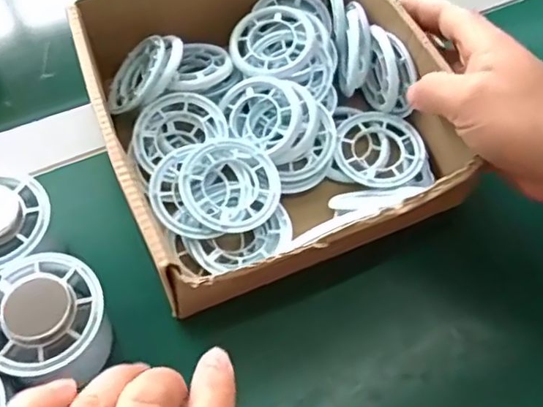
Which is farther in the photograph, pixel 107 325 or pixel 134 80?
pixel 134 80

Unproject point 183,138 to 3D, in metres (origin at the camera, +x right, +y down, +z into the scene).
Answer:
(-0.056, -0.042, 0.362)

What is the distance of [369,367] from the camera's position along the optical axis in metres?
0.318

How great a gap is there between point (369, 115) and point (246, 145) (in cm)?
9.2

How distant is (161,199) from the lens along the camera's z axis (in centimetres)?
32.8

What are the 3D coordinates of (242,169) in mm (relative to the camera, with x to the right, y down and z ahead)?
(-17, -20, 340)

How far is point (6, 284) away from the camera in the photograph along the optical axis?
0.267 meters

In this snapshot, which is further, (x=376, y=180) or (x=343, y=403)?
(x=376, y=180)

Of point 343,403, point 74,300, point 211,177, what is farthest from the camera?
point 211,177

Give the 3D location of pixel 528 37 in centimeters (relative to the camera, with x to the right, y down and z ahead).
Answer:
(35.4, -23.0, 78.3)

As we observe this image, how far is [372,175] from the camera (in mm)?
358

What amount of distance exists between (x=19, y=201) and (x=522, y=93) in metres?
0.252

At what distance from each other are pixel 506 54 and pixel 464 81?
25 millimetres

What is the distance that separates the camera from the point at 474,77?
29.0 cm

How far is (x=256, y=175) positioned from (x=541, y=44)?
0.613m

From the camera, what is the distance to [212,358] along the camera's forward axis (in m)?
0.237

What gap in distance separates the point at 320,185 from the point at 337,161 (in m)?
0.019

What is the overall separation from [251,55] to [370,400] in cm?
21.9

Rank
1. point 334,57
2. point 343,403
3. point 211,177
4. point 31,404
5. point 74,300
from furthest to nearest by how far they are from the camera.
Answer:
1. point 334,57
2. point 211,177
3. point 343,403
4. point 74,300
5. point 31,404

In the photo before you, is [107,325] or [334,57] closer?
[107,325]

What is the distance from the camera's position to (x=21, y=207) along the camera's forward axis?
0.933ft

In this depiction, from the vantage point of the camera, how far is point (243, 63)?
370 mm

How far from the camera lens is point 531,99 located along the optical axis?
27.3 cm
